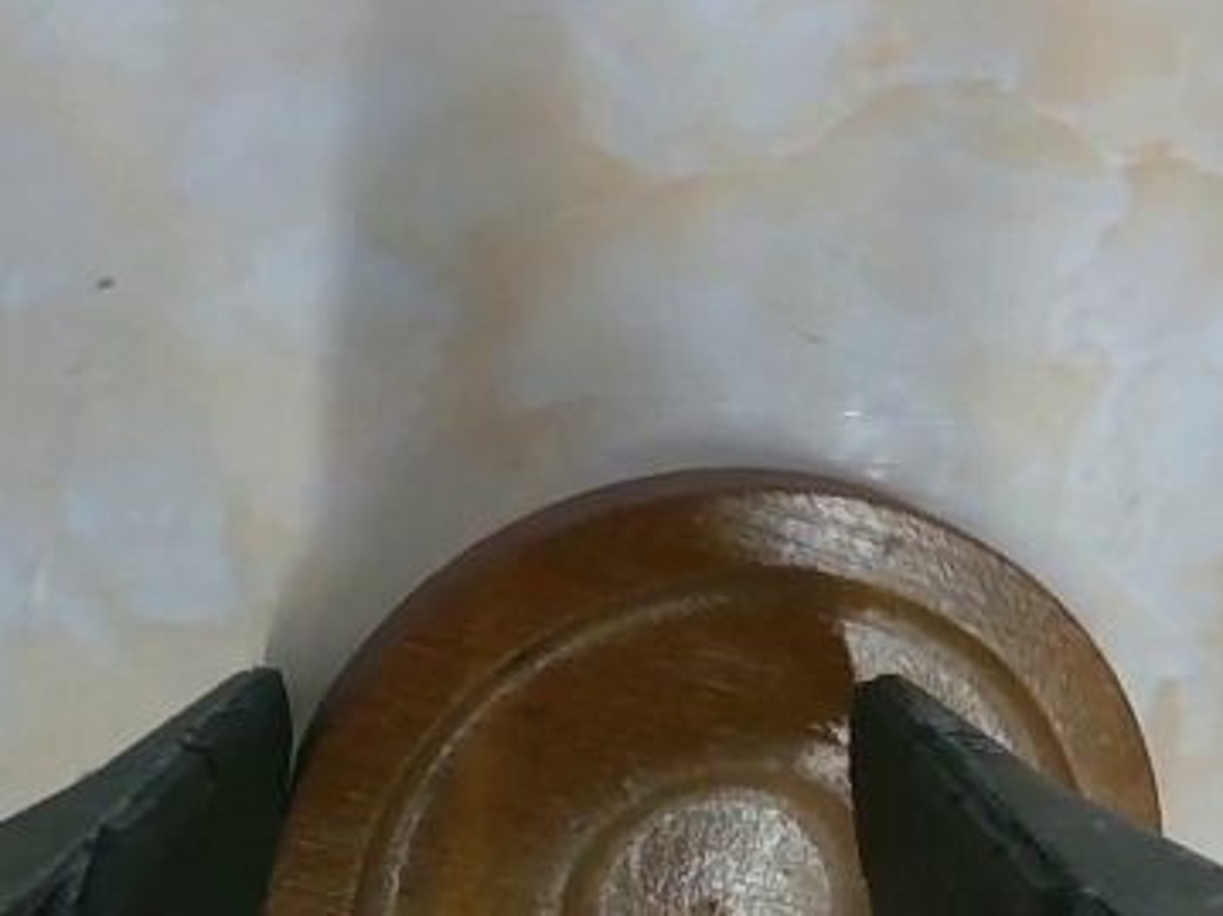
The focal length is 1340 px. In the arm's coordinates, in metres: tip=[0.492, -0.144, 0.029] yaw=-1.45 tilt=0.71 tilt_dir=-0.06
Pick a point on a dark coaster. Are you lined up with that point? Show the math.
Dark coaster: at (648, 897)
Spot straight below the gripper: (571, 711)
Offset right in the picture ≈ 0.010 m
Offset up in the picture ≈ -0.023 m
Picture right, in the arm's axes = (cos(yaw), sin(yaw)) = (cos(-1.45), sin(-1.45)) = (0.121, -0.993)
Picture up, in the arm's axes = (-sin(yaw), cos(yaw)) = (0.993, 0.121)
Move = offset right × picture right + offset up × picture up = 0.010 × (0.121, -0.993) + (-0.023) × (0.993, 0.121) = (-0.022, -0.013) m
Target = tip + move = (0.492, -0.144) + (-0.022, -0.013) = (0.470, -0.157) m
Length of the move = √((-0.022)² + (-0.013)²) = 0.026 m
Lined up (within 0.02 m)? 0.026 ≥ 0.02, so no
